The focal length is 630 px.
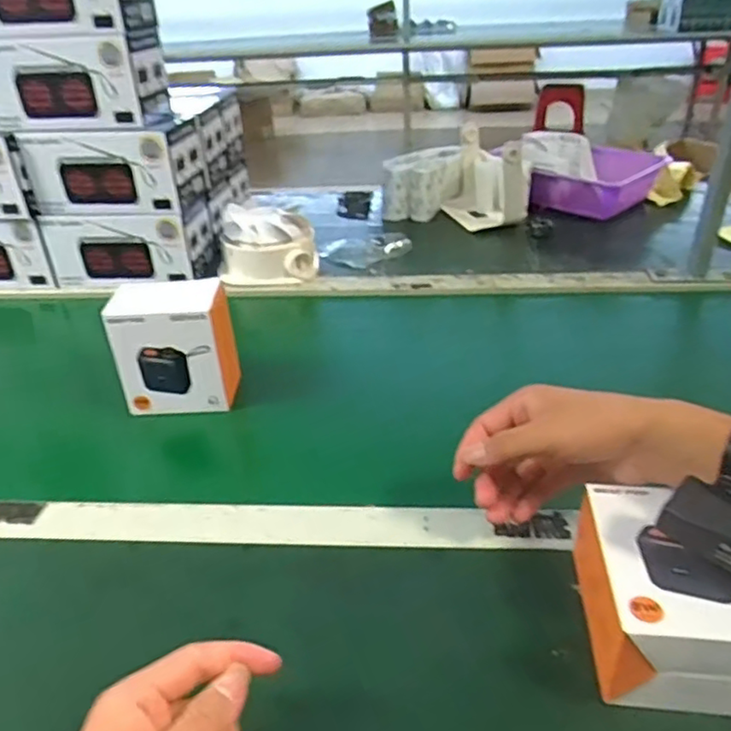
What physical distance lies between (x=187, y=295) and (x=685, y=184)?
0.925 meters

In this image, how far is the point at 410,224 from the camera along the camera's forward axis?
105.2 centimetres

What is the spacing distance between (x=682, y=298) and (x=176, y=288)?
0.622 metres

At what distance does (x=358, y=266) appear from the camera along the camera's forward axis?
0.877 meters

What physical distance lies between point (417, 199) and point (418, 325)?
8.23 inches

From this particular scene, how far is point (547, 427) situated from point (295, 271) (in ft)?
1.704

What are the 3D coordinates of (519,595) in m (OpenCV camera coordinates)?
(0.101, 0.150, 0.413)

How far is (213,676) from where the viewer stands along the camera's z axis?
0.309 metres

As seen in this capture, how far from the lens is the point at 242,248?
2.755 ft

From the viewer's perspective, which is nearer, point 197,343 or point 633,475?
point 633,475

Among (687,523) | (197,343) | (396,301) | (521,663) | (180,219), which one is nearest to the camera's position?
(687,523)

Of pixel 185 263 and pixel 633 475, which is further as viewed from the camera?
pixel 185 263

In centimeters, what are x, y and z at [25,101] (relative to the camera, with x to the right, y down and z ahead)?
(-40.4, -31.4, 75.1)

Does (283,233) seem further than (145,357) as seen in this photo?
Yes

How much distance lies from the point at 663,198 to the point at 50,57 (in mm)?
927

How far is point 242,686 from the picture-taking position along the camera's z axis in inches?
12.15

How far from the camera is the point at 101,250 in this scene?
83.1 cm

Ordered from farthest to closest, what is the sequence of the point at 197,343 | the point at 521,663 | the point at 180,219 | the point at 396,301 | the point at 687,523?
the point at 396,301 > the point at 180,219 > the point at 197,343 > the point at 521,663 > the point at 687,523

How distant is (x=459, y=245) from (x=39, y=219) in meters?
0.594

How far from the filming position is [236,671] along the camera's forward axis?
0.312m

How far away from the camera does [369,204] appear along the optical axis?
109.7cm

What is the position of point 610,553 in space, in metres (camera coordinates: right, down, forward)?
(0.139, 0.107, 0.360)

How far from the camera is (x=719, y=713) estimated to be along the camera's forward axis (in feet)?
1.103
